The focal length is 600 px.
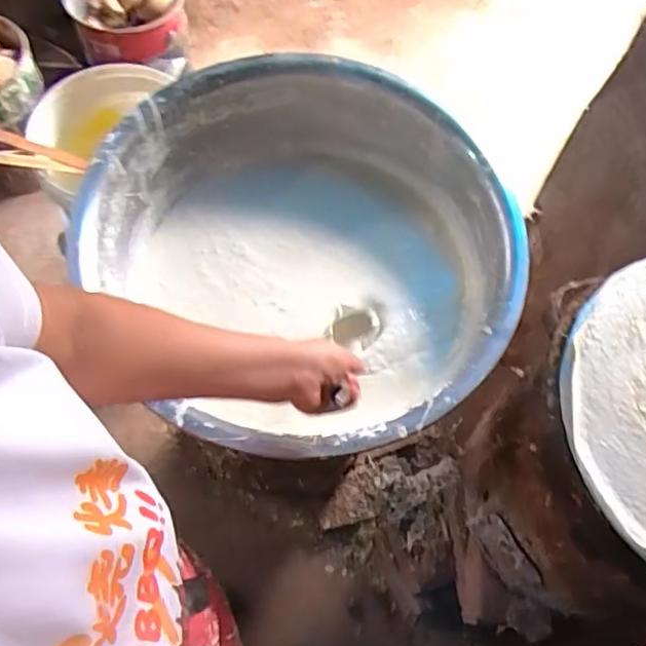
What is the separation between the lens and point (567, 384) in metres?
0.574

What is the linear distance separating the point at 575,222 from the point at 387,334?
20.00 inches

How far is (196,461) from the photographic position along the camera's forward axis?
56.30 inches

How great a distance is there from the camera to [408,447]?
1.409 meters

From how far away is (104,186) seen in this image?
81.1cm

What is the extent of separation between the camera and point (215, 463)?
1.416 meters

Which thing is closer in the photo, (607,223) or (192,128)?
(192,128)

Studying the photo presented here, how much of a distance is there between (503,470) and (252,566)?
2.770 ft

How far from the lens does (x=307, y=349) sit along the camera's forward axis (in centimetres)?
55.8

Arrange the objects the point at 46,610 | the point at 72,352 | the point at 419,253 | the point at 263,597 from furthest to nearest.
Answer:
the point at 263,597 > the point at 419,253 > the point at 72,352 > the point at 46,610

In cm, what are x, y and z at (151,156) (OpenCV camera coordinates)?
(-24.4, -23.5, 90.5)

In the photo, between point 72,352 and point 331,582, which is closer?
point 72,352

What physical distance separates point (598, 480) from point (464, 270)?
15.81 inches

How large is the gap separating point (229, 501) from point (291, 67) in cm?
97.2

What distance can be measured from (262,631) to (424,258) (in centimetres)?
95.2

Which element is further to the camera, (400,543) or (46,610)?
(400,543)

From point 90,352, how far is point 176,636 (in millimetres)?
217

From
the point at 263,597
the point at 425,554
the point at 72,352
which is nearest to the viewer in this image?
the point at 72,352

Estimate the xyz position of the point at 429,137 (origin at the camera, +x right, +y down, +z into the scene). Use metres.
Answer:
(0.155, -0.263, 0.886)

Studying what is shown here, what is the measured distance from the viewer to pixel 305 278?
2.978 ft

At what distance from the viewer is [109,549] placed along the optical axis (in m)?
0.298

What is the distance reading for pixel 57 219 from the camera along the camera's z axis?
1.770 metres

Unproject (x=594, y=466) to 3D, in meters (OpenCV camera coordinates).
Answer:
(0.251, 0.133, 0.533)
